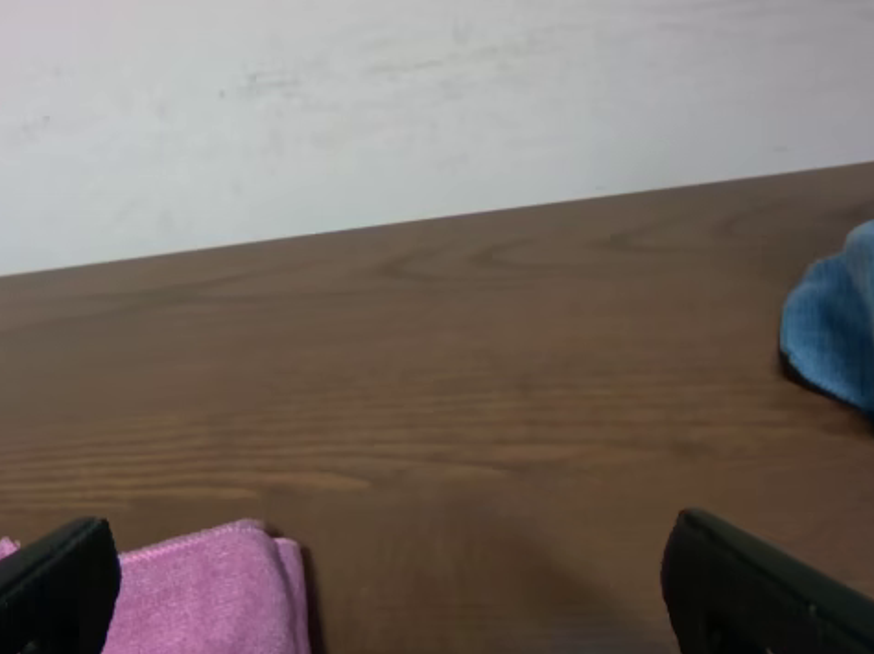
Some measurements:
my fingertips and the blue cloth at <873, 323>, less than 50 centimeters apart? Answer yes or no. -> yes
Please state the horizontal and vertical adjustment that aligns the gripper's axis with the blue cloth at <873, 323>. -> 25.4 centimeters right, 5.8 centimeters down
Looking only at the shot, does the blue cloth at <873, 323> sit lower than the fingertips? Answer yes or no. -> no
